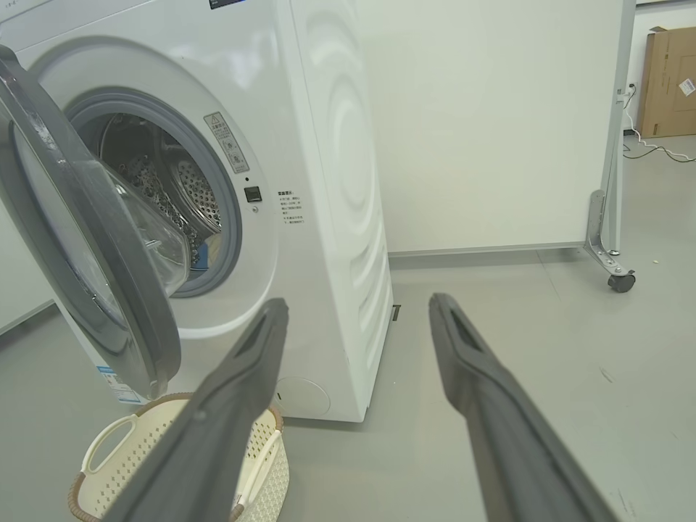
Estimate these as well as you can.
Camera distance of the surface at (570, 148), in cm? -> Depth: 95.8 centimeters.
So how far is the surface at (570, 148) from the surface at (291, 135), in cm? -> Somewhere around 87.6 centimeters.
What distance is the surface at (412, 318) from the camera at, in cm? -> That's 95.9 centimeters.
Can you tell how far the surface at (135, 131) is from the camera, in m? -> About 0.708 meters.
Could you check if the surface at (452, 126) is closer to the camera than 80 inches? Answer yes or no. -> Yes.
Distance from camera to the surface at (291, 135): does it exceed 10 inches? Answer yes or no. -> Yes.
